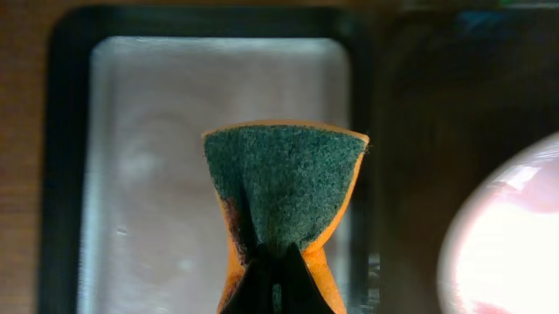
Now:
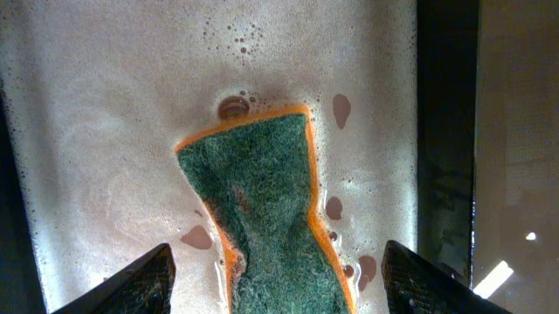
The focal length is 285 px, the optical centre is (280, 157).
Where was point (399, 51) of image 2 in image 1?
[339, 110]
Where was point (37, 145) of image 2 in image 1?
[101, 146]
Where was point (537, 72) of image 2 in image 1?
[430, 133]
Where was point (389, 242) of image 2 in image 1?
on the gripper
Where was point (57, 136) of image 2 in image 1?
[116, 142]
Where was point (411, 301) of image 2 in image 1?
on the gripper
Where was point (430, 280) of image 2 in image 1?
on the gripper
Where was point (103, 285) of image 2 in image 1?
on the gripper
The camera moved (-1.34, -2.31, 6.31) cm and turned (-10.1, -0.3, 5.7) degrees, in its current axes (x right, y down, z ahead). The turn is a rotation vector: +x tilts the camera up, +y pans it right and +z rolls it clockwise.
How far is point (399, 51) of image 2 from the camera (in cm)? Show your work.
In image 1: (339, 110)
Lens distortion: small
Corrected for the turn = (339, 110) rotated by (10.1, 0.3, -5.7) degrees = (336, 50)
Parallax in x = 336 - 399 = -63 px
Pixels from centre = 336 - 280 = 56 px
Depth = (focal length * move right - pixels from centre * move ahead) / parallax = (285 * (-1.34) - 56 * 6.31) / (-63) = (-381.9 - 353.36) / (-63) = -735.26 / (-63) = 11.7 cm
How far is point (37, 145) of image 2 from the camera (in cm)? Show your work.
In image 1: (101, 146)
Lens distortion: small
Corrected for the turn = (101, 146) rotated by (10.1, 0.3, -5.7) degrees = (97, 113)
Parallax in x = 97 - 37 = 60 px
Pixels from centre = 97 - 280 = -183 px
Depth = (focal length * move right - pixels from centre * move ahead) / parallax = (285 * (-1.34) - (-183) * 6.31) / 60 = (-381.9 - (-1154.73)) / 60 = 772.83 / 60 = 12.9 cm
